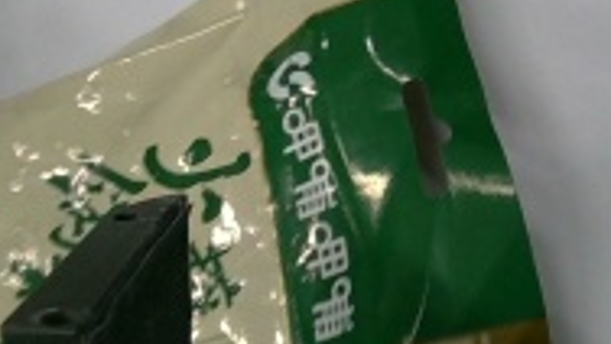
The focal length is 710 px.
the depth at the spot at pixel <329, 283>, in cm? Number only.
13.4
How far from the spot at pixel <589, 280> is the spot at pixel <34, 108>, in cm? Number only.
13.6
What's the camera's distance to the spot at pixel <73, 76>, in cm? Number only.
18.7
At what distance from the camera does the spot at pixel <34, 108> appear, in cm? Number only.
18.0
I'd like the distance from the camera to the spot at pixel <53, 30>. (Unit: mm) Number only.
212
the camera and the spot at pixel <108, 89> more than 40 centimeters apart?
No.
